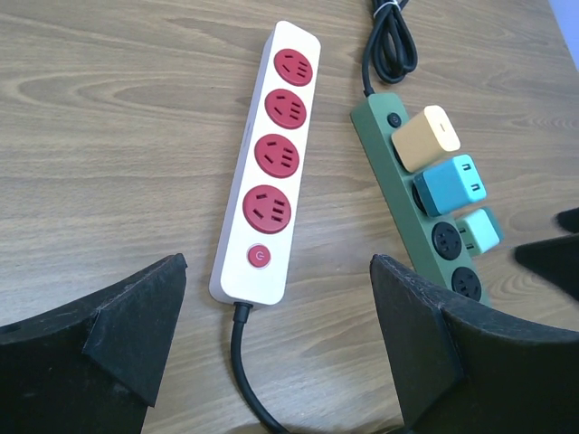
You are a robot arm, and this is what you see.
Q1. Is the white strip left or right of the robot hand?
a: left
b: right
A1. a

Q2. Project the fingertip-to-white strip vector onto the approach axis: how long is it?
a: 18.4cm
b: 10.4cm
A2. b

